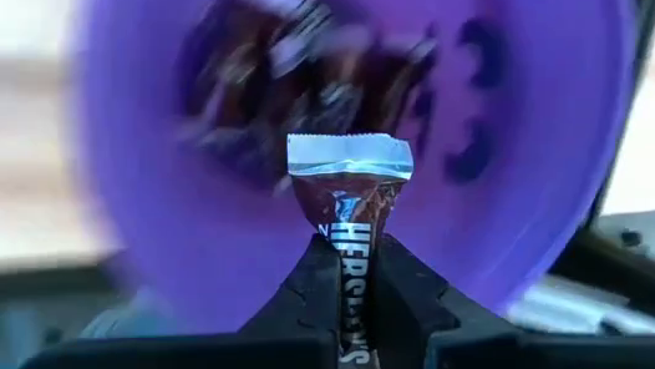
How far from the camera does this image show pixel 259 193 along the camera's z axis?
19.5 centimetres

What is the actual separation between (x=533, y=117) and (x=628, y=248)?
4.67 inches

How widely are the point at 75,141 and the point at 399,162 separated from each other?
158mm

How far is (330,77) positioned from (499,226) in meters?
0.093

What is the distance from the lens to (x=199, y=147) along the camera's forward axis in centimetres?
18.5

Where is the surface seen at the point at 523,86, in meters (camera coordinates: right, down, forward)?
(0.070, -0.035, 0.144)

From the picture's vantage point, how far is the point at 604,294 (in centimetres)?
19.8

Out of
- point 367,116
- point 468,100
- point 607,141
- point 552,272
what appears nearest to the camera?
point 607,141

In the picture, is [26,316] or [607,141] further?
[26,316]

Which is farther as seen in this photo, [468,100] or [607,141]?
[468,100]

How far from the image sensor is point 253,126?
184mm

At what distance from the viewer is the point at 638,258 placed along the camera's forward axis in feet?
0.655

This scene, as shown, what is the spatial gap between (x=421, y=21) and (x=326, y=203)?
11.7cm

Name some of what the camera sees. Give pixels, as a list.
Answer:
- purple bowl (142, 183)

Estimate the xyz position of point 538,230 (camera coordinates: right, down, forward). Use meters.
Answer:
(0.075, 0.016, 0.145)

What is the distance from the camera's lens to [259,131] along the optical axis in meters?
0.185

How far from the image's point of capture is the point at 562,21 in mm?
125

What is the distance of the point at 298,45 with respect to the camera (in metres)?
0.176
